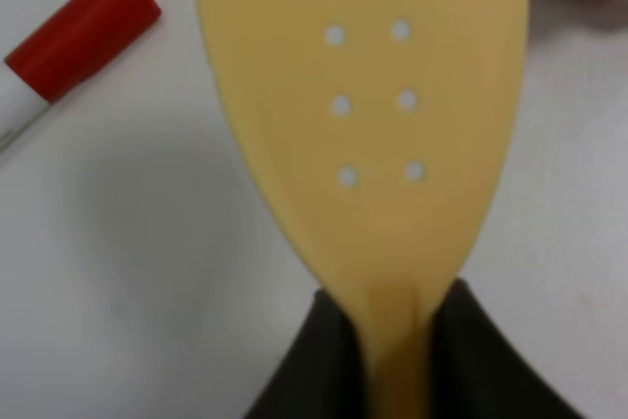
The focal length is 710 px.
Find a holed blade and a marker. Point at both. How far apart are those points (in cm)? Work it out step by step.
Holed blade: at (368, 68), depth ≈ 9.3 cm
Marker: at (70, 46), depth ≈ 17.4 cm
Offset across the image ≈ 7.4 cm
Depth offset = 17.4 - 9.3 = 8.1 cm
Distance = sqrt(offset across the image^2 + depth offset^2) = sqrt(7.4^2 + 8.1^2) = 11.0 cm
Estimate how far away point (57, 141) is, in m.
0.186
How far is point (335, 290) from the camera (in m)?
0.095
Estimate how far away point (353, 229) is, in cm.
9.4
